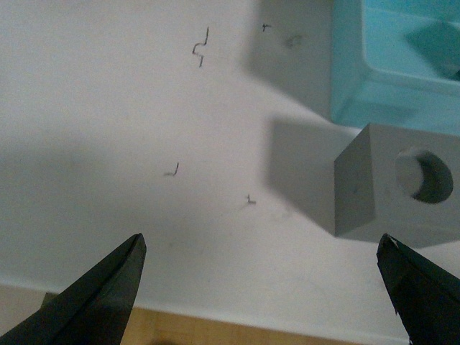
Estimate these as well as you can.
Operator: If arms enter from the left and right edges of the photo and the nearer arm always does the grasp, should the right arm take the blue box at x=397, y=47?
[1] no [2] yes
Robot: [2] yes
Operator: Would you need to add to the blue box at x=397, y=47's x-coordinate to reach the centre's x?
[1] yes [2] no
Robot: [2] no
